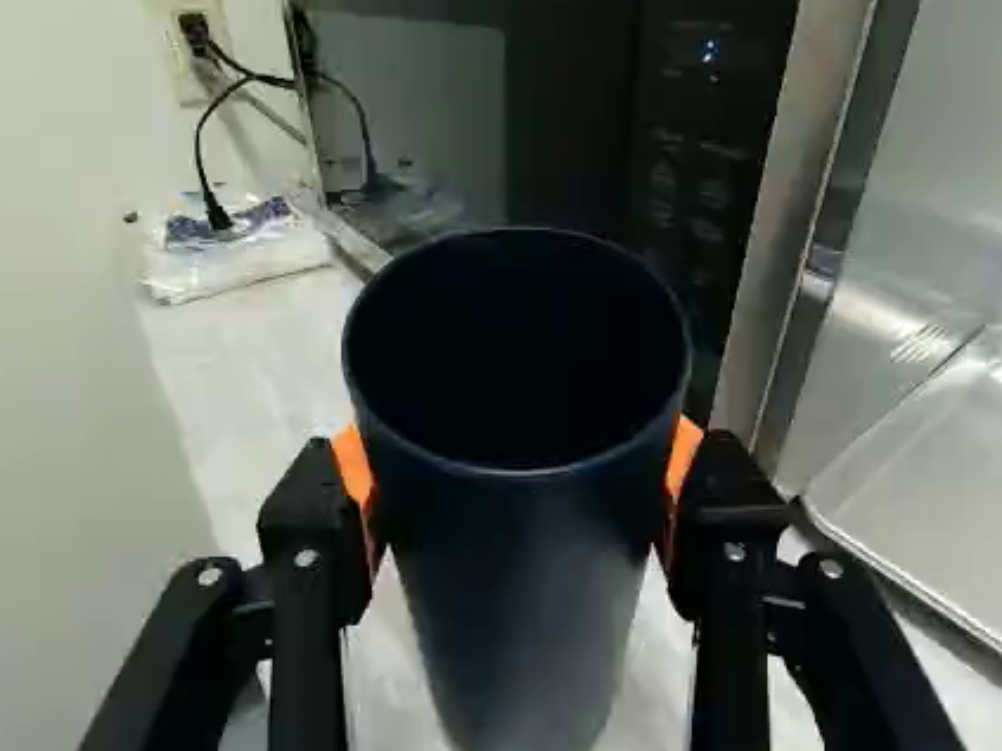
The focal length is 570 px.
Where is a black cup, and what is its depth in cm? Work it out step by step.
Position in the image: (517, 356)
Opposite edges: (489, 230), (596, 733)
Apparent size = √((596 - 489)² + (733 - 230)²) = 514 px
Physical size ≈ 15.9 cm
Depth = focal length × physical size / apparent size = 570 × 15.9 / 514 = 17.6 cm
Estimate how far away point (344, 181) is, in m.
0.525
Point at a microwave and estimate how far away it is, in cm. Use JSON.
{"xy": [673, 31], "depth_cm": 20.5}
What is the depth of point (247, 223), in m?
0.627
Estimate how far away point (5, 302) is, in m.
0.602
